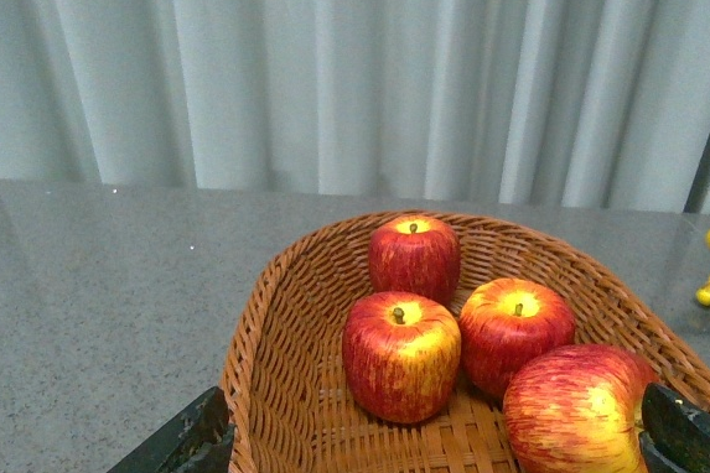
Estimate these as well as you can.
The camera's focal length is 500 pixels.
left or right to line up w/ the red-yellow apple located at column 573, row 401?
Pretty sure it's right.
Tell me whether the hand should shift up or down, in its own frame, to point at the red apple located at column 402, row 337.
It's down in the gripper's frame.
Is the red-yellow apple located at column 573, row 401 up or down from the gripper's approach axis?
Move the gripper down.
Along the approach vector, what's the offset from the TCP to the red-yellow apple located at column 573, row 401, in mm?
85 mm forward.
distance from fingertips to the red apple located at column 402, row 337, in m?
approx 0.162 m
